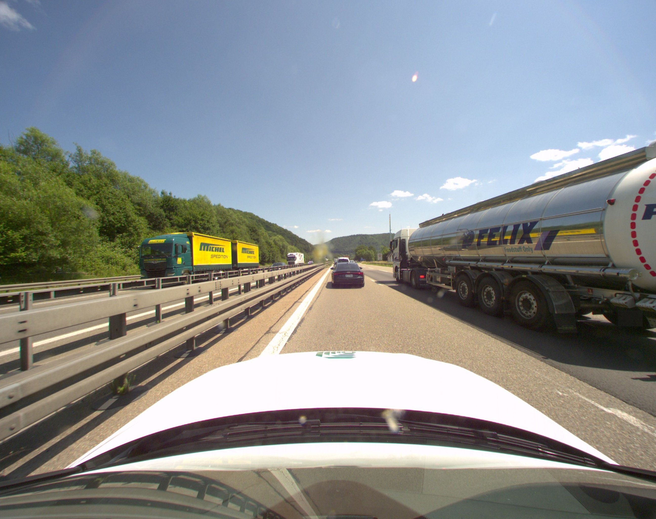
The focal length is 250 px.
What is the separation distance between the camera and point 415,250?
13338mm

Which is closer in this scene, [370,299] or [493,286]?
[493,286]

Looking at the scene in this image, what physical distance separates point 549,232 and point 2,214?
98.6 feet

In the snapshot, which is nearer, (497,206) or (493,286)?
(493,286)

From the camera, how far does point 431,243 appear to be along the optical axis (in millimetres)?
11106

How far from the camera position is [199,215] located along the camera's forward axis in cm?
4543

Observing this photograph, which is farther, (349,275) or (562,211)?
(349,275)

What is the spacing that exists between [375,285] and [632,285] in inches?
429

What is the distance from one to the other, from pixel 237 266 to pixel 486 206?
86.3ft

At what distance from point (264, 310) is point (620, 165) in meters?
8.56

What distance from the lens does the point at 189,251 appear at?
18.1m

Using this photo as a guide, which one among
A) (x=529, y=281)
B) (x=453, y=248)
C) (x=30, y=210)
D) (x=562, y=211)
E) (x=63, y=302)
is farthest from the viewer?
(x=30, y=210)

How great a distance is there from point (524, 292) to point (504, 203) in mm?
2769

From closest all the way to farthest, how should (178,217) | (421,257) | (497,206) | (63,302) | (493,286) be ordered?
1. (63,302)
2. (493,286)
3. (497,206)
4. (421,257)
5. (178,217)

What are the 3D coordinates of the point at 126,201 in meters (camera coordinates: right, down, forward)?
(-25.99, -7.06, 30.91)

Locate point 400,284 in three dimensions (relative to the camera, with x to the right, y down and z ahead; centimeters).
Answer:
(425, 161, 1531)

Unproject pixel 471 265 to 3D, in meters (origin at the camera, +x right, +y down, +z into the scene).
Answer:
(4.45, 0.23, 7.87)

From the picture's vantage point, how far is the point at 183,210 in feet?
155

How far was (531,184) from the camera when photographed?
6066mm

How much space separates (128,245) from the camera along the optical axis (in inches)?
1219

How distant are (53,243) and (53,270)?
220 cm

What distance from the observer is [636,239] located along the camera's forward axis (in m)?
3.50

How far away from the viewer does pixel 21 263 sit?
63.8 feet
